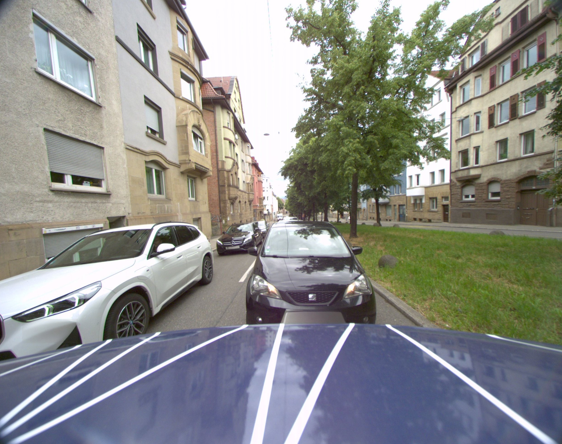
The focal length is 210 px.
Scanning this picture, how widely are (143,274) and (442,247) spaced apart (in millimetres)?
9289

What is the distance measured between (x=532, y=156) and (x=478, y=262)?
17.7 meters

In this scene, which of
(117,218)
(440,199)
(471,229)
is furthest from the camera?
(440,199)

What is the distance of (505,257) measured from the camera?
5.26m

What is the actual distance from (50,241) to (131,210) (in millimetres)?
3222

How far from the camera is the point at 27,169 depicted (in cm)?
535

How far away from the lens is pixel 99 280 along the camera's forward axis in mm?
2657

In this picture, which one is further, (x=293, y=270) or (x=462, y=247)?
(x=462, y=247)

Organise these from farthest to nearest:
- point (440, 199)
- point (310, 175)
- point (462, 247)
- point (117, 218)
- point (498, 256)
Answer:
point (440, 199) > point (310, 175) > point (117, 218) > point (462, 247) > point (498, 256)

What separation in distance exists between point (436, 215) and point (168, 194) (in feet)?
95.4

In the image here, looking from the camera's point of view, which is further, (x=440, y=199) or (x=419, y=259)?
(x=440, y=199)

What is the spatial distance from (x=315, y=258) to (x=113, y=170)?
863cm

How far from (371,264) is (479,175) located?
21468 mm

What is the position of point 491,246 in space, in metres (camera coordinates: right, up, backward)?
(6.82, -0.78, -6.70)

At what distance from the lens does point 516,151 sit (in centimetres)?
1628

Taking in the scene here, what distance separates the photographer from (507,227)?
54.6 ft

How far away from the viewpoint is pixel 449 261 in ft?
18.0

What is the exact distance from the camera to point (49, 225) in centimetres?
582

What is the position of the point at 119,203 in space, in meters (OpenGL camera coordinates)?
(-6.46, 0.73, -8.26)

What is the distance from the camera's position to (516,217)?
16.6 m

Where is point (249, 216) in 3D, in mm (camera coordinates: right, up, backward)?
(-5463, 963, -35445)

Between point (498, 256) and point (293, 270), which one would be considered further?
point (498, 256)

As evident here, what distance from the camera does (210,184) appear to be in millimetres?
22304
